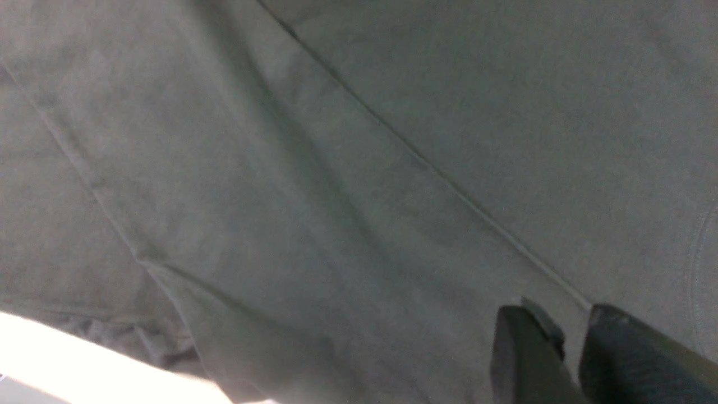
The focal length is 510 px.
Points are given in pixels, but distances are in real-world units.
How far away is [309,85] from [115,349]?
19.5 centimetres

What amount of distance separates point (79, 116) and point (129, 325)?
129 millimetres

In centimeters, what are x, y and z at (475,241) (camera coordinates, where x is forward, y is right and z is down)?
(29.4, 6.2, 1.8)

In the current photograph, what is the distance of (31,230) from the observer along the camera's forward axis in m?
0.308

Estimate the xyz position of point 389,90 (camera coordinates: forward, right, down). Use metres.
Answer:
(0.300, 0.012, -0.071)

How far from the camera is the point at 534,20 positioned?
0.974ft

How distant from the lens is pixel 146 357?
0.303 metres

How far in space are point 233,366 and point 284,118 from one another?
0.149 metres

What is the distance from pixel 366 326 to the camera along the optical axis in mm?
296

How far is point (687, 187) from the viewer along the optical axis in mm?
290

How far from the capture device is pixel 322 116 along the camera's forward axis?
0.988 feet

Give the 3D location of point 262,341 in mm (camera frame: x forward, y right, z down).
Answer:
(298, -62, 76)

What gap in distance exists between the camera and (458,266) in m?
0.294

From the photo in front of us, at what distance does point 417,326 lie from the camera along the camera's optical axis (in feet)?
0.965

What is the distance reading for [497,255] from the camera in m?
0.293

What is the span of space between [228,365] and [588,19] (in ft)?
0.951

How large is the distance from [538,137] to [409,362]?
150mm

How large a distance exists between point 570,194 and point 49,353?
322 millimetres
